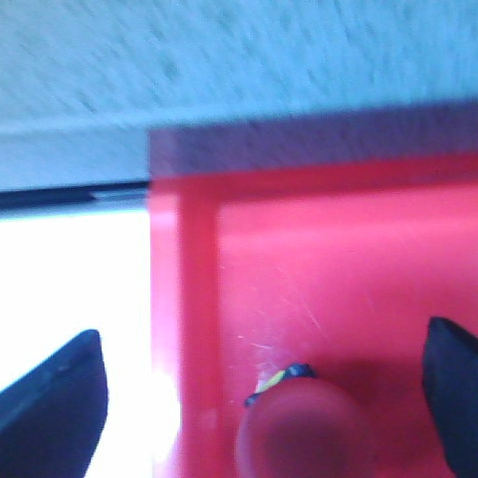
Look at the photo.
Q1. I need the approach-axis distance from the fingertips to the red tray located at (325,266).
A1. approx. 10.0 centimetres

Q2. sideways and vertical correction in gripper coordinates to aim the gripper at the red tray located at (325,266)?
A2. 2.5 centimetres right, then 2.1 centimetres down

